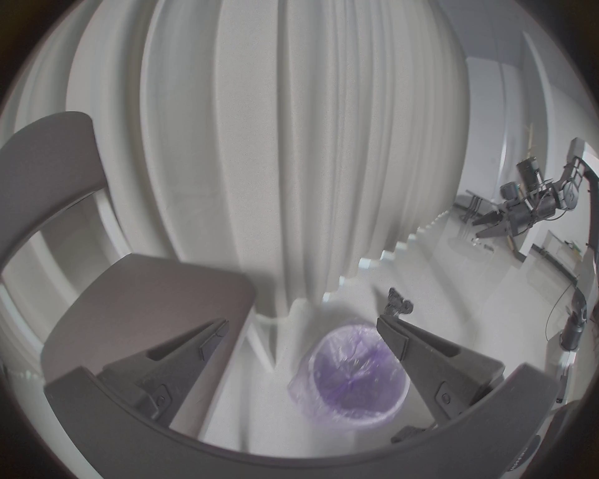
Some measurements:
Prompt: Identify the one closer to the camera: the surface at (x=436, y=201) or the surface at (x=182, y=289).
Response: the surface at (x=182, y=289)

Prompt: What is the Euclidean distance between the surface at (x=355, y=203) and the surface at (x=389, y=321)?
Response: around 57.4 cm

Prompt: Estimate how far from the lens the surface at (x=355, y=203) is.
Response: around 60.0 cm

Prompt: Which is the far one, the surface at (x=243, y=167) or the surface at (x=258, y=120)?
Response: the surface at (x=243, y=167)

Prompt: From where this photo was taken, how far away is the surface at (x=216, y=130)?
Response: around 29.9 cm

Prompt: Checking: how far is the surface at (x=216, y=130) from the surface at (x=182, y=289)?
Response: around 33.4 cm

